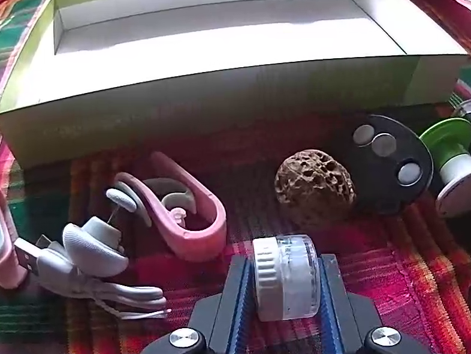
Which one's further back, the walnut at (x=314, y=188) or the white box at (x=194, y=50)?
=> The white box
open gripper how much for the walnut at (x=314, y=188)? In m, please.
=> Approx. 0.028 m
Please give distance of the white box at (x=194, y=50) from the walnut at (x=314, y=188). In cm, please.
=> Approx. 13.9 cm
